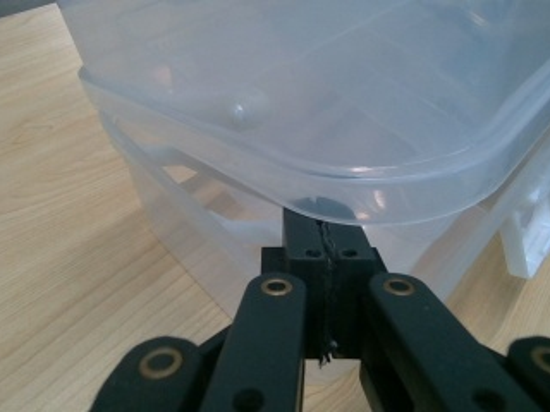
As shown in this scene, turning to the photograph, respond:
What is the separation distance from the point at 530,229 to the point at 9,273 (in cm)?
32.3

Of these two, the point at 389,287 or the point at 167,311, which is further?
the point at 167,311

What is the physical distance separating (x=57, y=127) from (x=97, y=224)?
10.7 centimetres

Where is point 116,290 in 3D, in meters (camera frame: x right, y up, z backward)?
(-0.102, -0.054, -0.238)

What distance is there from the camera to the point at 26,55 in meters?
0.360

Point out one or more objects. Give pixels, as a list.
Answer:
- lid (392, 129)

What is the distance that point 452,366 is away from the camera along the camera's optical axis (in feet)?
0.172

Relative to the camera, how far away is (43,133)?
306mm

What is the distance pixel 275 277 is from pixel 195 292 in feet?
0.585

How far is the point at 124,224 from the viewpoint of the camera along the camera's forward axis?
26.7 cm

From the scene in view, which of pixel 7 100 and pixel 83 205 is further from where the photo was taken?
pixel 7 100

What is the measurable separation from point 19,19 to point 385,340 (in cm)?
49.2

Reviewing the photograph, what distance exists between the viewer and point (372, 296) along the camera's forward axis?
7.1 cm

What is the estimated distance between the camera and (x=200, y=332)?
0.751 feet

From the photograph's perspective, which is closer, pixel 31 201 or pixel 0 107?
pixel 31 201

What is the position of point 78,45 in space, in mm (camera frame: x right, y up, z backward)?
(-192, 157, -362)

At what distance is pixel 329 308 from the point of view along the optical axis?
0.084 metres

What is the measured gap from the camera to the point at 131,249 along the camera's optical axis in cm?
25.6
